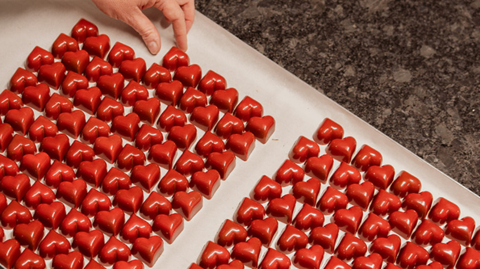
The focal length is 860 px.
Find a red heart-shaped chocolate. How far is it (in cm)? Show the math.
Position in the image: (308, 218)
Edges: (292, 223), (323, 214)
Apparent size = sqrt((323 - 292)**2 + (223 - 214)**2) = 32 px
Real size ~ 3.1 cm
Depth = focal length * real size / apparent size = 860 * 3.1 / 32 = 83.3 cm
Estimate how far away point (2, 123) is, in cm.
85.6
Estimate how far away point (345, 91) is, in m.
0.92
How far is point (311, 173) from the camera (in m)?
0.87
